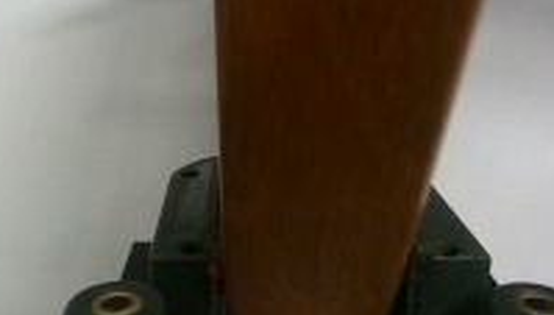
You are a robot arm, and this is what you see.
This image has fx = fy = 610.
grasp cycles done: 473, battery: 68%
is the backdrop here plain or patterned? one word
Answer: Plain
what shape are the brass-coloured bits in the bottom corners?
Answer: Round, like rings
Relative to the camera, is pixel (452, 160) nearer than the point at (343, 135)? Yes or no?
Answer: no
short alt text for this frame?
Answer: Brown wooden piece between dark gripper jaws
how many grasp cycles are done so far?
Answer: 473 grasp cycles are done.
